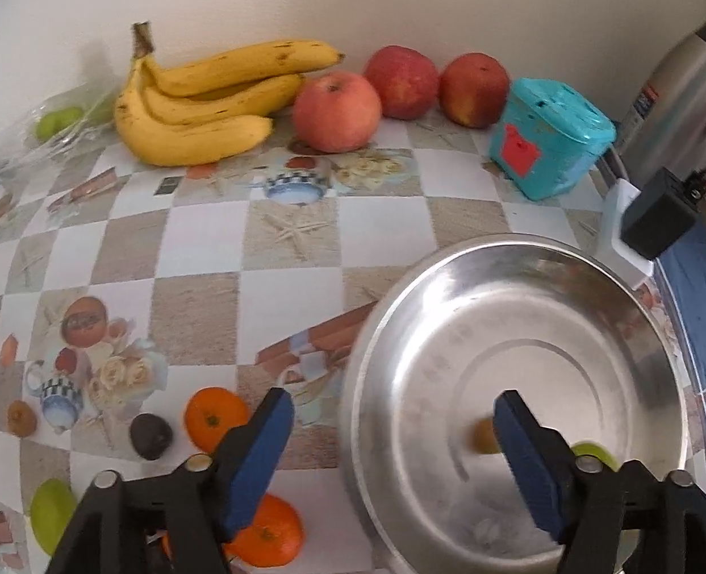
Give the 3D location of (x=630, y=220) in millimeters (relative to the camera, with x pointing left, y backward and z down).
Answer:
(-215, -208, -55)

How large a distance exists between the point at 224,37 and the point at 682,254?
0.56 m

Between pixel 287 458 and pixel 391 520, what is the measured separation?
0.07 m

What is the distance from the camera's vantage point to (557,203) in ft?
0.89

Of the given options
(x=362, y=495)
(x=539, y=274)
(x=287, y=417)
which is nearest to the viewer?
(x=287, y=417)

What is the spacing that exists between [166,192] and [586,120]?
1.120 feet

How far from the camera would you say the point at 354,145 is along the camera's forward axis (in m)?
0.27

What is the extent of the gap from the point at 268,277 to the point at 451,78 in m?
0.25

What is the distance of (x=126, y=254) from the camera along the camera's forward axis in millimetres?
228

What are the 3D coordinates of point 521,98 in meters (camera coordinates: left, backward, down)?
(-0.125, -0.219, -0.148)

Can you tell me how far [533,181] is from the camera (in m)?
0.25

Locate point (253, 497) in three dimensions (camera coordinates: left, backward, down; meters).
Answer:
(0.028, -0.078, 0.055)

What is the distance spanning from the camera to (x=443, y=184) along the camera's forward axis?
269 millimetres

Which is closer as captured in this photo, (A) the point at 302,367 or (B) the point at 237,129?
(A) the point at 302,367

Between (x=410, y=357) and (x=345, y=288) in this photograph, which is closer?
(x=410, y=357)

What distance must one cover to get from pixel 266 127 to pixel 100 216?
167 millimetres

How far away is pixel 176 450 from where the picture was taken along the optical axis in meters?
0.17

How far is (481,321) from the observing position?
0.21 m

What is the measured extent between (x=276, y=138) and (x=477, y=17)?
0.26m

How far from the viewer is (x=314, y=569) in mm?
141

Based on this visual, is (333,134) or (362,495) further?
(333,134)

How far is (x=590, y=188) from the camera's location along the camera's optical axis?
28.9 cm

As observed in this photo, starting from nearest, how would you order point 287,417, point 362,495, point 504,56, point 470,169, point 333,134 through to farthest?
point 287,417 < point 362,495 < point 333,134 < point 470,169 < point 504,56
